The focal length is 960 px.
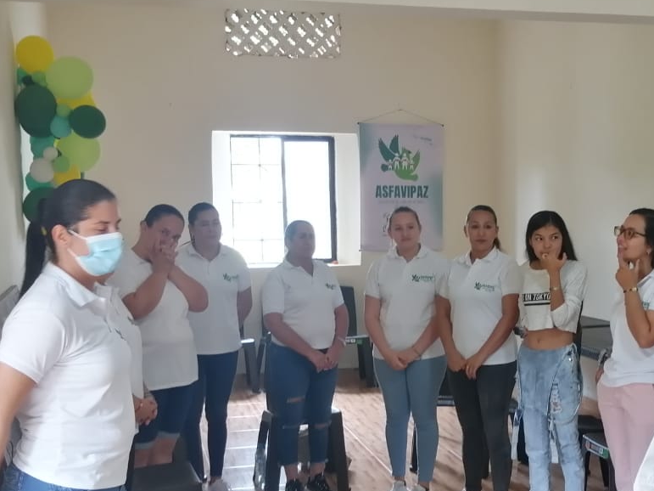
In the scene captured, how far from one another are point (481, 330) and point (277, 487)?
137 cm

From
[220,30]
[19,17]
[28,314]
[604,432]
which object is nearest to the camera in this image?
[28,314]

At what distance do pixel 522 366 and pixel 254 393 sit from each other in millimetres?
3854

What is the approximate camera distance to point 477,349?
413 cm

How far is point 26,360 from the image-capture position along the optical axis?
207 cm

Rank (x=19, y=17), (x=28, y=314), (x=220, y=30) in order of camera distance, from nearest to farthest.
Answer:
(x=28, y=314) → (x=19, y=17) → (x=220, y=30)

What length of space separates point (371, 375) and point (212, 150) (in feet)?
7.17

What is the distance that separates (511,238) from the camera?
807 centimetres

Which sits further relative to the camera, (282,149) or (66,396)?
(282,149)

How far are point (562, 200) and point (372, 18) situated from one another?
92.3 inches

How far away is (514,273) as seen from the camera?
4140mm

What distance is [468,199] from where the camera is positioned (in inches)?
327

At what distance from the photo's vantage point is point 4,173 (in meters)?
3.95

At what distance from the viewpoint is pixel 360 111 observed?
26.2ft

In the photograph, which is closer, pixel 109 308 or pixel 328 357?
pixel 109 308

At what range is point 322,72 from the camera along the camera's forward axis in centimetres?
789

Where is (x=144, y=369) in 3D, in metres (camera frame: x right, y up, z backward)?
(-0.74, -0.51, -3.99)

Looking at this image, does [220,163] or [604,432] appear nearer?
[604,432]

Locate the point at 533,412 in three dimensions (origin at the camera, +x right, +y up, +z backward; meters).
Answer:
(0.86, -0.70, -3.91)

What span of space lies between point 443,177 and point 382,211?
0.62 m

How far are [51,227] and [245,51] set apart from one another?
5658mm

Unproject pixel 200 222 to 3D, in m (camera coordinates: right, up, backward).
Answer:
(-0.59, 0.11, -4.62)

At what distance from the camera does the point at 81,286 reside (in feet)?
7.39
